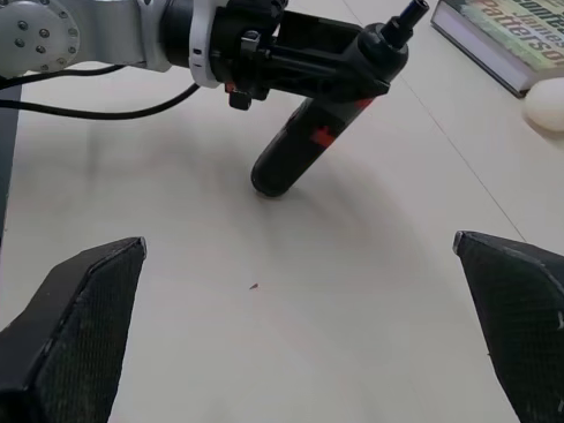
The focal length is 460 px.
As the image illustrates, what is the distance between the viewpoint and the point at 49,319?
0.206ft

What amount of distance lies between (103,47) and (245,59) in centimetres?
9.1

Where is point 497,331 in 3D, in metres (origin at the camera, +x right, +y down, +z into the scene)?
(0.041, 0.023, 0.089)

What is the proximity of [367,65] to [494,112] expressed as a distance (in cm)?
29.6

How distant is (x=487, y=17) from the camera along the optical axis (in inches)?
21.61

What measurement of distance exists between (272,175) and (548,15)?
0.47 meters

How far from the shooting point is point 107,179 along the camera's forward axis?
35.0 centimetres

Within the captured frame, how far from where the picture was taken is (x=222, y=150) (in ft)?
1.25

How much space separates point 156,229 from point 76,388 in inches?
10.54

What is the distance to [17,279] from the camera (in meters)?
0.29

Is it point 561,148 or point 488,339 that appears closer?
point 488,339

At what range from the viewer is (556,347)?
0.234 feet

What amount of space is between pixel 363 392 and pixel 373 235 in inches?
4.69

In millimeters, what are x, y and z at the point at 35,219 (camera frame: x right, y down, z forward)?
(-180, 6, 321)

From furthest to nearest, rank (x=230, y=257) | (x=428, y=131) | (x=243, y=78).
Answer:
(x=428, y=131) → (x=230, y=257) → (x=243, y=78)

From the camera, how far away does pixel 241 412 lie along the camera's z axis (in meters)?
0.26

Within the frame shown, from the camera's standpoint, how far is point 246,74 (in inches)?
10.07

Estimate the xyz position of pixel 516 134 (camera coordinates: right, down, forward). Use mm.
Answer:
(234, -77, 465)

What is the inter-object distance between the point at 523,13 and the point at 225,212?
47.4 centimetres

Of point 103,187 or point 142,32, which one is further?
point 103,187

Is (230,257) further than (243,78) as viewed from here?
Yes

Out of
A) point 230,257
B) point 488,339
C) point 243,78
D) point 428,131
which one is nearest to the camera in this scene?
point 488,339

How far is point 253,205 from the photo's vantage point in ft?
1.15
